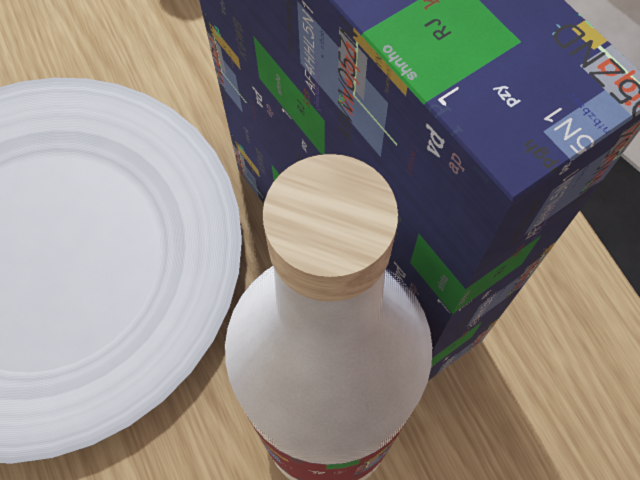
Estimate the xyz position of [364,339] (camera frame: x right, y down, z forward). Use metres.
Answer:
(0.013, 0.029, 0.215)

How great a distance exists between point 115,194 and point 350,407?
312 millimetres

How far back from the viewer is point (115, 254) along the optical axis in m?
0.48

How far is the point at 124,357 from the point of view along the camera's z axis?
1.470 feet

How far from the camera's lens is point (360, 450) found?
10.28 inches

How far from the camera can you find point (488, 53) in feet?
0.71

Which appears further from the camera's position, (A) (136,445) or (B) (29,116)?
(B) (29,116)

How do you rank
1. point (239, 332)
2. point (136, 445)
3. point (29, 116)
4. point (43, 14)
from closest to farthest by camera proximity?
point (239, 332), point (136, 445), point (29, 116), point (43, 14)

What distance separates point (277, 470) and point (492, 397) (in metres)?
0.14

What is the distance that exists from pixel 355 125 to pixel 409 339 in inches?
3.15

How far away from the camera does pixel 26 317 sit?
1.521 feet

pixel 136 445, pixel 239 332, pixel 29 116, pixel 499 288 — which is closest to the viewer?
pixel 239 332

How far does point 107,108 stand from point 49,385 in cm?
19.3

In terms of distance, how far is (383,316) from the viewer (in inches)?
8.74

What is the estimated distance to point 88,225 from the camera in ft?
1.60

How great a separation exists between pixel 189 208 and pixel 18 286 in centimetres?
12.0

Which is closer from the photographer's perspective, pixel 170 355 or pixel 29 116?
pixel 170 355

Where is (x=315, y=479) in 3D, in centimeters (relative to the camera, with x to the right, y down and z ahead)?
(-0.2, 11.6, 35.4)

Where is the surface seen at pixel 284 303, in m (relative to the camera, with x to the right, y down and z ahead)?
(-0.009, 0.017, 0.194)

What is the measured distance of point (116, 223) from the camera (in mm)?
489

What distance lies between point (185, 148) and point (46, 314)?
0.14 m

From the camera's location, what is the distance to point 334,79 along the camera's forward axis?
0.849 ft
